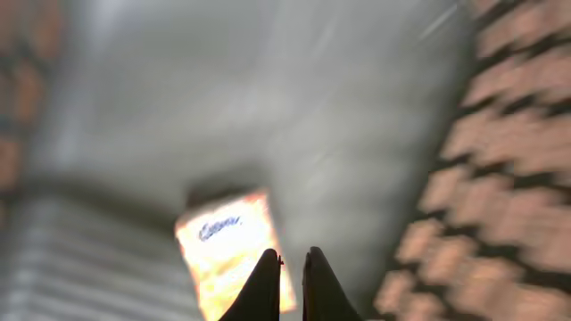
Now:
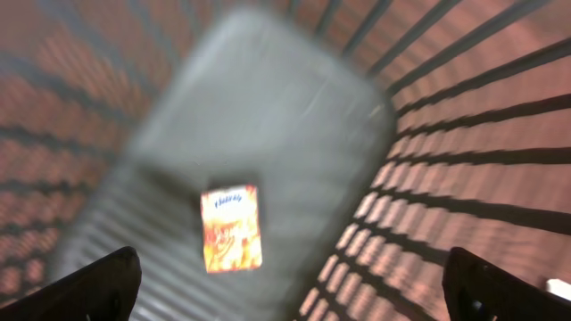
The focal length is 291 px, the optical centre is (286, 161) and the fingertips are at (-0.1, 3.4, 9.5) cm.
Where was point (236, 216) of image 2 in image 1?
[239, 248]
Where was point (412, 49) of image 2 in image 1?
out of view
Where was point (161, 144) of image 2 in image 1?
[90, 147]
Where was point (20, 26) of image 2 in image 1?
out of view
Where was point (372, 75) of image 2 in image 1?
out of view
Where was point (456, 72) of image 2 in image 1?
out of view
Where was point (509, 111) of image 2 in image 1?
out of view
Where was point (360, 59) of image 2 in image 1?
out of view
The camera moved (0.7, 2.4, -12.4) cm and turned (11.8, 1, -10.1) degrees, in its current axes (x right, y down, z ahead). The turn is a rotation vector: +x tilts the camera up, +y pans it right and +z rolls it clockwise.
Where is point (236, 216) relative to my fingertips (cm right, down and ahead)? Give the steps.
Match in image 1: (239, 248)
Lens distortion: small
With the camera's turn undone = (239, 248) rotated by (-11.8, -1, 10.1) degrees = (208, 307)
Parallax in y = 307 - 216 = 91 px
Pixels from centre = 307 - 161 = 146 px
Depth = (focal length * move down - pixels from centre * move ahead) / parallax = (291 * 2.4 - 146 * (-12.4)) / 91 = (698.4 - (-1810.4)) / 91 = 2508.8 / 91 = 27.6 cm
Right of the camera = (x - centre x) * depth / focal length = (236 - 286) * 27.6 / 291 = -4.7 cm
Down from the camera = (y - centre y) * depth / focal length = (216 - 161) * 27.6 / 291 = 5.2 cm
Offset = (right, down, depth) - fingertips = (-4.7, 5.2, 27.6) - (-0.1, 3.4, 9.5) = (-4.6, 1.8, 18.1) cm
Between the fingers? no
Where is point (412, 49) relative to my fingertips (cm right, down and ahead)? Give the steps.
Match in image 1: out of view, so can't triangulate
Estimated depth: about 24.2 cm
Right of the camera = (x - centre x) * depth / focal length = (412 - 286) * 24.2 / 291 = 10.5 cm
Down from the camera = (y - centre y) * depth / focal length = (49 - 161) * 24.2 / 291 = -9.3 cm
Offset = (right, down, depth) - fingertips = (10.5, -9.3, 24.2) - (-0.1, 3.4, 9.5) = (10.6, -12.7, 14.7) cm
Between the fingers? no
